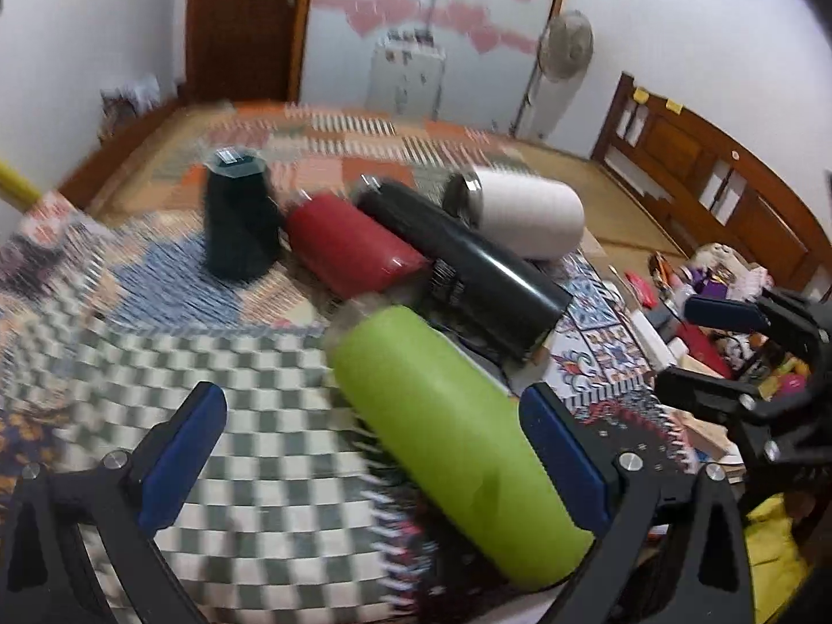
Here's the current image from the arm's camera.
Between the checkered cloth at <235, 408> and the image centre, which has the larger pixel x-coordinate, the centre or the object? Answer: The centre.
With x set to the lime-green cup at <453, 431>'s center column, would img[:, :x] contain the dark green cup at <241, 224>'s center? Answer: Yes.
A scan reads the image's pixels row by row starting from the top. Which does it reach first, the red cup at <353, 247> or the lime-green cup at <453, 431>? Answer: The red cup.
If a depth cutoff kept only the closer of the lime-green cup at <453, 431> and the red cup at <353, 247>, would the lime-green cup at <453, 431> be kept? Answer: Yes.
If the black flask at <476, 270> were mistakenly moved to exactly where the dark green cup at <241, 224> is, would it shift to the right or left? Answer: Left.
